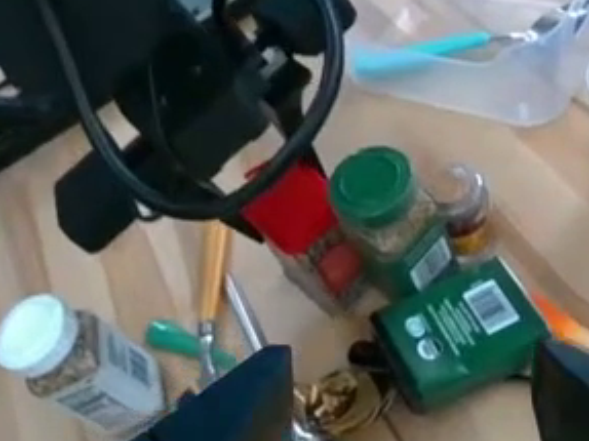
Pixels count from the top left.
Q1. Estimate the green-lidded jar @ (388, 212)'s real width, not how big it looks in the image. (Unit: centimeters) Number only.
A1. 4.5

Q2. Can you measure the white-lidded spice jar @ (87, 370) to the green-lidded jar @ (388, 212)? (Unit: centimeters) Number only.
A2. 18.8

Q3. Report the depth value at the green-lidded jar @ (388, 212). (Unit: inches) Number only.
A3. 12.8

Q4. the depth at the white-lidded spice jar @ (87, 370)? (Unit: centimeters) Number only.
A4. 36.5

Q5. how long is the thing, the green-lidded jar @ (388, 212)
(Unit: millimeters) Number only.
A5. 84

